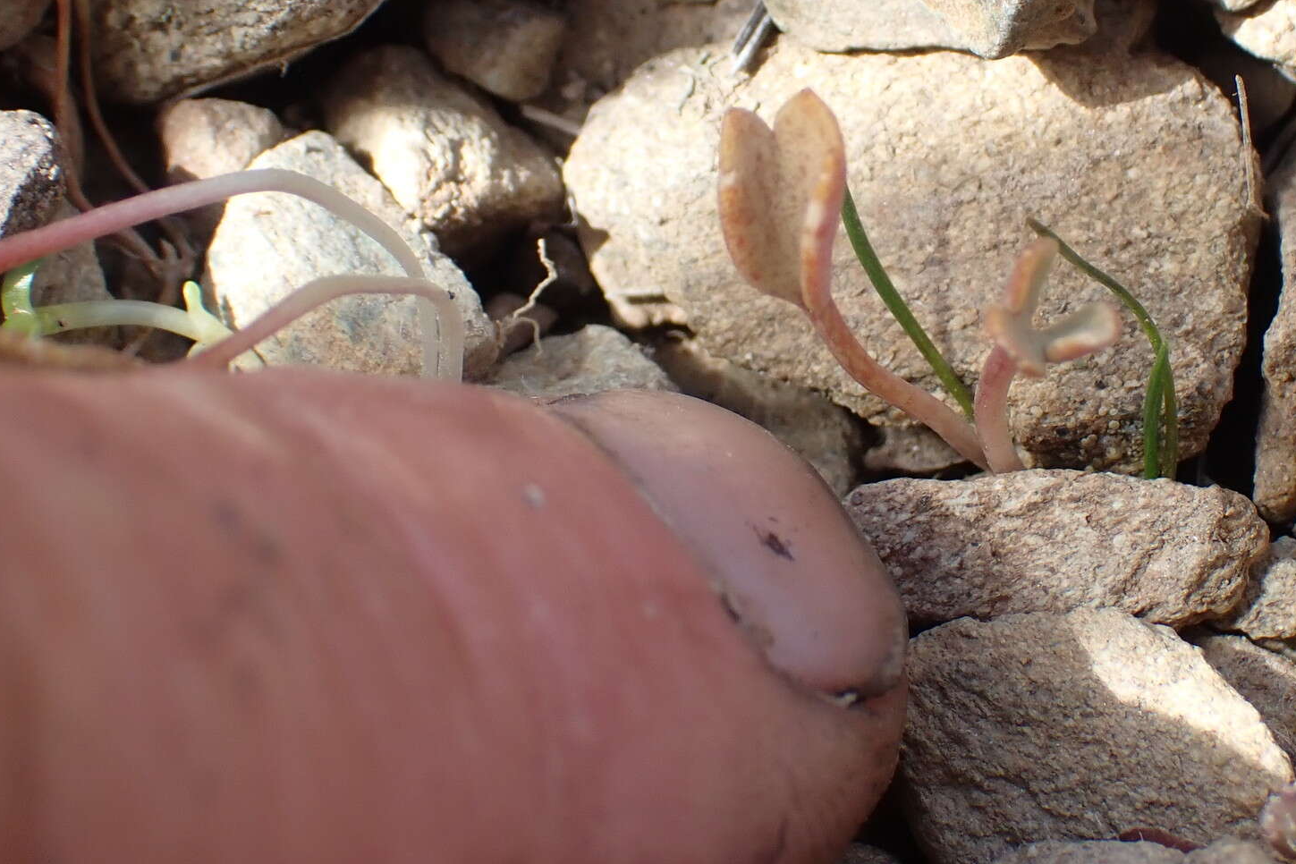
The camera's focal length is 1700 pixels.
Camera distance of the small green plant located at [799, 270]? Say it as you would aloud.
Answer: two inches
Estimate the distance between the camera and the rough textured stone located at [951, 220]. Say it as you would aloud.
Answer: three inches
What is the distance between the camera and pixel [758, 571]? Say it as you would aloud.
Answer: two inches
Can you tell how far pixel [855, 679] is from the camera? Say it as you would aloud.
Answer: two inches
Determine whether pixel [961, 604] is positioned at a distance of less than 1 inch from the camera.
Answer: no
